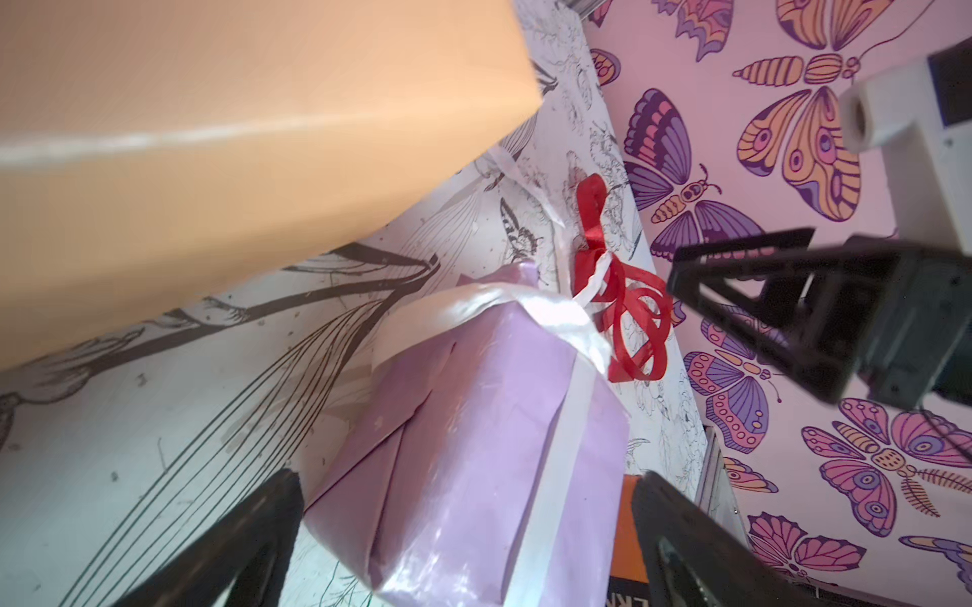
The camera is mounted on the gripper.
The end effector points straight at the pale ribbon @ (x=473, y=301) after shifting 0.1 cm right and 1.9 cm up.
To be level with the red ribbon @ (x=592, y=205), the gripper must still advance 33.5 cm.
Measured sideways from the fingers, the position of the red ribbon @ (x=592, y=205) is 14.2 cm right.
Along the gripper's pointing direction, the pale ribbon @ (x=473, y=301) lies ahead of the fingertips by 7.1 cm.
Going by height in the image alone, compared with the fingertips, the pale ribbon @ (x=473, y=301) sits higher.
